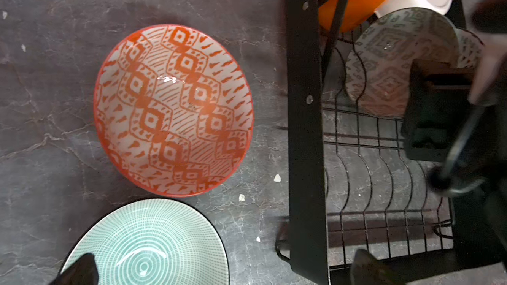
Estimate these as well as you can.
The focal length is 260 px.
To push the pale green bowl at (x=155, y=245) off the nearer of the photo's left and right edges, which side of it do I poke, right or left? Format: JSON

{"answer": "right"}

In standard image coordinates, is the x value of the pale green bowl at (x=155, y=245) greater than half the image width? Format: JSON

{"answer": "no"}

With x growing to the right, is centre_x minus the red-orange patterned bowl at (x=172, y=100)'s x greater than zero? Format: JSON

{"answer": "yes"}

